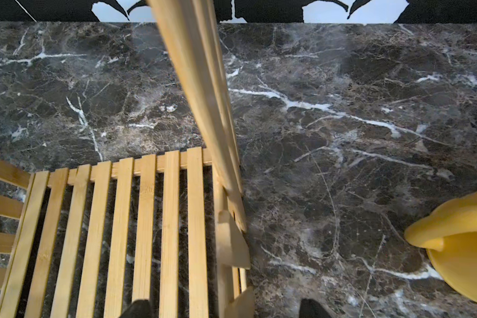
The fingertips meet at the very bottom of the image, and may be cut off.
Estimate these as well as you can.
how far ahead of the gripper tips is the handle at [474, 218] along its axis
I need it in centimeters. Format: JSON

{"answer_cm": 5.5}

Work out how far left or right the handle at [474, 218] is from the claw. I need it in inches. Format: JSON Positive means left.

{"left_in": -6.3}

